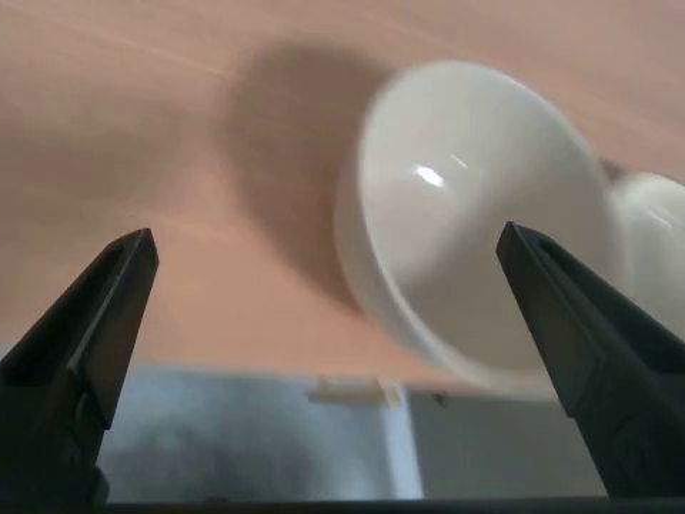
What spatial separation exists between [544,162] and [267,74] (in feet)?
0.466

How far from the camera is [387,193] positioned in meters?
0.239

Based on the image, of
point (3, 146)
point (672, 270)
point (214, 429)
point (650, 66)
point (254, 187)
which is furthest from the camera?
point (214, 429)

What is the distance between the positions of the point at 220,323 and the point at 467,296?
127mm

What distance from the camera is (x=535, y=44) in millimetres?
370

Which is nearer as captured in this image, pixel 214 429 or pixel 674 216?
pixel 674 216

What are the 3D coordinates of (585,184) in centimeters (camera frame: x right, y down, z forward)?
(11.5, -3.4, 23.3)

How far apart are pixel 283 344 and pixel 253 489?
84.2 cm

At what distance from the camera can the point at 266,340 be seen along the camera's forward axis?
186 mm

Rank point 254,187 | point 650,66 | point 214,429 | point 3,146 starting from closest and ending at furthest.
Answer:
point 3,146
point 254,187
point 650,66
point 214,429

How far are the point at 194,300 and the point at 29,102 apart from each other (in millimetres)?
98

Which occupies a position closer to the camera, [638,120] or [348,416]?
[638,120]

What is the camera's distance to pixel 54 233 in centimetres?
15.7

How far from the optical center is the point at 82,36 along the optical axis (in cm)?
18.5

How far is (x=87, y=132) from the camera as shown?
0.571ft

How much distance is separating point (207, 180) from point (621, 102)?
37.3 cm

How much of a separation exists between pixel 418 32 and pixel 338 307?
195 millimetres

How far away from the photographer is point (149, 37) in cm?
20.1

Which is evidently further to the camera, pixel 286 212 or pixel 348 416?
pixel 348 416

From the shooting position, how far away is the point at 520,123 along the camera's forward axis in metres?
0.229

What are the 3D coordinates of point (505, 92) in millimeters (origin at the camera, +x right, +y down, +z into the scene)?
(72, -73, 216)

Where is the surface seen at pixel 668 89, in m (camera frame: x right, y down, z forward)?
(0.304, -0.157, 0.469)

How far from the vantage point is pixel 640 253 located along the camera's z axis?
348 mm
